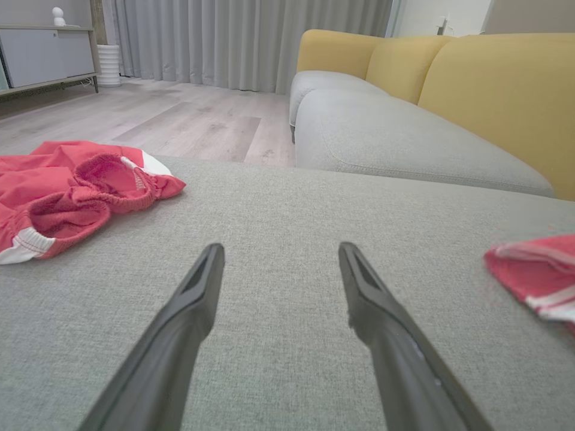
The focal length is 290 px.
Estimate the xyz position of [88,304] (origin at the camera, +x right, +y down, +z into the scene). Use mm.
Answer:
(-133, 60, 187)

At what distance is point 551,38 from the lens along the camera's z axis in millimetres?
846

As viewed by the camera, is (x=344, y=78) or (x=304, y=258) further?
(x=344, y=78)

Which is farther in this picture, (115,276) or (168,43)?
(168,43)

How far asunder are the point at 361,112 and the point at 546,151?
511mm

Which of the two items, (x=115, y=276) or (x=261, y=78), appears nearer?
(x=115, y=276)

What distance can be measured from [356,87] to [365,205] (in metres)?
1.517

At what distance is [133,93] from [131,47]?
42.83 inches

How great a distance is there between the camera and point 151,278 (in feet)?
0.692

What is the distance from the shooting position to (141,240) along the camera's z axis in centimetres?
24.6

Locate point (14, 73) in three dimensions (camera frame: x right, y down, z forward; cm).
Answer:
(-162.9, -85.0, 166.5)

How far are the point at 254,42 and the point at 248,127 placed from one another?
1.771m

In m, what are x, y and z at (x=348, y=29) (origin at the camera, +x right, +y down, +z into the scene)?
(0.656, -2.011, 3.235)

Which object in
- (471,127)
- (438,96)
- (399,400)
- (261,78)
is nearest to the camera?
(399,400)

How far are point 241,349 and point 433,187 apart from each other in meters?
0.371

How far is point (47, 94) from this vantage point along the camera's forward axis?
7.563ft

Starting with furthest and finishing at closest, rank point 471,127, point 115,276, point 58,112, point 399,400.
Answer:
point 58,112
point 471,127
point 115,276
point 399,400

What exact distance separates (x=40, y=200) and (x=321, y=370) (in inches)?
9.64

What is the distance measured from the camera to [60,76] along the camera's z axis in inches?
80.97

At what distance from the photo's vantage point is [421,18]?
2.361 metres

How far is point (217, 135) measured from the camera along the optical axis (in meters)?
1.814

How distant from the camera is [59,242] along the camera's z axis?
0.698ft

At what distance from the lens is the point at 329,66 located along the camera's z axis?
8.614ft
